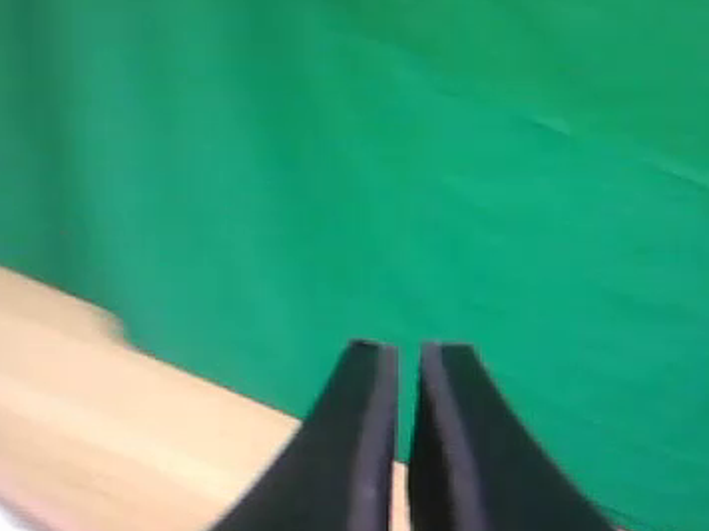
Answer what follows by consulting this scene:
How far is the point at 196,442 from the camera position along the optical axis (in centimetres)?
67.6

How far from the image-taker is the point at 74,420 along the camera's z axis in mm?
664

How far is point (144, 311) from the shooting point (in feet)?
2.356

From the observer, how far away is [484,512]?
0.082m

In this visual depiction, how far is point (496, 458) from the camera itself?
90mm

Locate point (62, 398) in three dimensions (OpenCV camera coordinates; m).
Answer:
(-0.194, 0.089, 0.678)

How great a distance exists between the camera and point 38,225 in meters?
0.724

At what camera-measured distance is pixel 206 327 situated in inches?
27.38

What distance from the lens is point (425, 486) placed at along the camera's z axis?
106mm

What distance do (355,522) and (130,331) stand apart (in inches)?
26.76

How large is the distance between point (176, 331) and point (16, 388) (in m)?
0.109

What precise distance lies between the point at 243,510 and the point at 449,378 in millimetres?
31

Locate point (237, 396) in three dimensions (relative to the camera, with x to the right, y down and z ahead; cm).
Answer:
(-8.4, 9.5, 72.3)

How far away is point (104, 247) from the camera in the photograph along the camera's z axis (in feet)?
2.304

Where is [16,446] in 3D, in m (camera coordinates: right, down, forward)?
(-0.208, 0.112, 0.633)
